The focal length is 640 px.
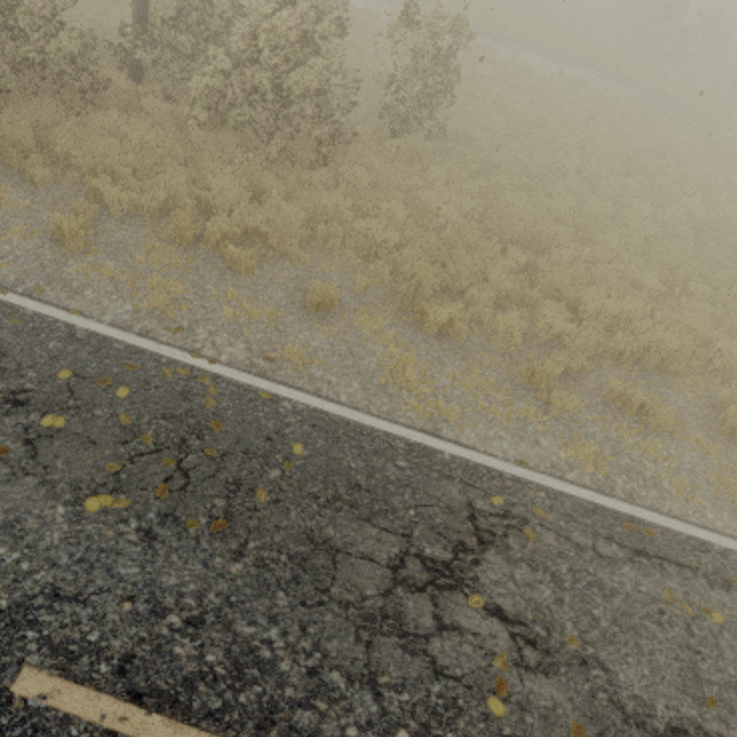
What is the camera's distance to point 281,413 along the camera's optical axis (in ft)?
22.7

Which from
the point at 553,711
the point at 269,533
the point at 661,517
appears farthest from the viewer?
the point at 661,517

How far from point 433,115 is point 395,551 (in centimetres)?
1058

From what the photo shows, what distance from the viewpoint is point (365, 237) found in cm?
1104

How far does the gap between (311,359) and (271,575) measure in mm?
3089

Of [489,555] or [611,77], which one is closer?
[489,555]

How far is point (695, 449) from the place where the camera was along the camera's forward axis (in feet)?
27.6

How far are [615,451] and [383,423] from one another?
10.0 feet

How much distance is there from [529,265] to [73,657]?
9351 mm

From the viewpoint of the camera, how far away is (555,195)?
1328 cm

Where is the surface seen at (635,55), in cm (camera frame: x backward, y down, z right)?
(-2725, -1343, 1143)

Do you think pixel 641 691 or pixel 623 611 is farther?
pixel 623 611

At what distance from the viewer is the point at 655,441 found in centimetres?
805

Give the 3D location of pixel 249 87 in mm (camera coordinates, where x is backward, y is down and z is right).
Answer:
(-10910, -4852, -2051)

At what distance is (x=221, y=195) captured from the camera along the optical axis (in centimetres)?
1023

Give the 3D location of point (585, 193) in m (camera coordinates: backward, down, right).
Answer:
(-14.06, -3.87, 4.77)

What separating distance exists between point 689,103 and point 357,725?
27.5 meters

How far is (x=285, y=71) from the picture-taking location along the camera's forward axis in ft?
36.2

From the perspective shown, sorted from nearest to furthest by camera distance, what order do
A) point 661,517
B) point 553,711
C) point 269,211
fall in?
point 553,711, point 661,517, point 269,211

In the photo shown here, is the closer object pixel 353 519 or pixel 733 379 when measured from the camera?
pixel 353 519

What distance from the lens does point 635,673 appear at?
18.1 ft

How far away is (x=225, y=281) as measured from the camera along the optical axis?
881cm
